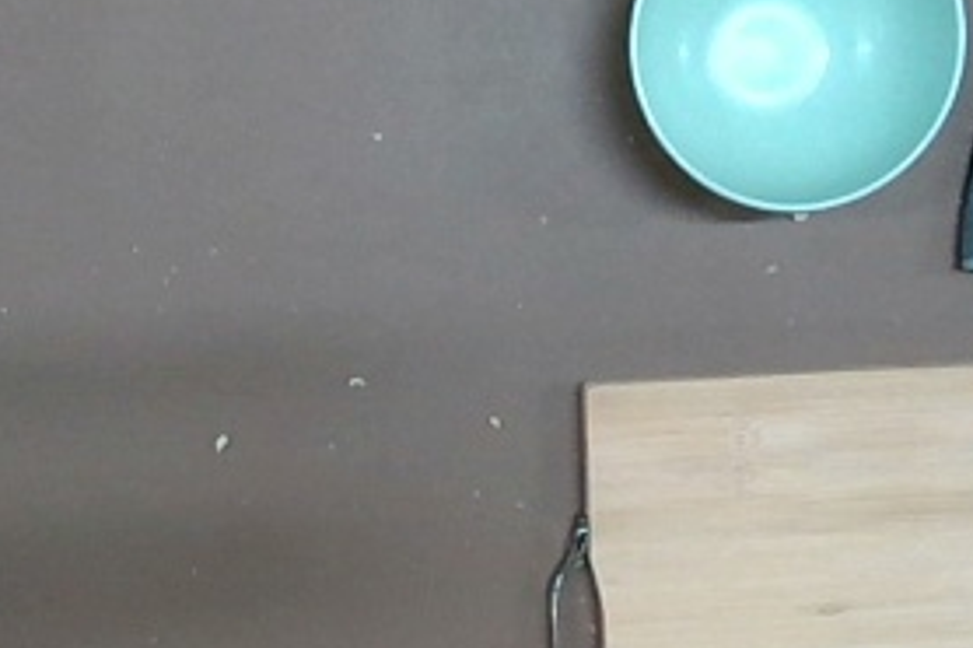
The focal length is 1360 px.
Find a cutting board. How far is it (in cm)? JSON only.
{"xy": [866, 632], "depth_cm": 60.3}
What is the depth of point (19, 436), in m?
0.604
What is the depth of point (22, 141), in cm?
58.7
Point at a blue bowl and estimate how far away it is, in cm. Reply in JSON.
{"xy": [796, 29], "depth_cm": 57.0}
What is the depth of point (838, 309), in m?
0.597
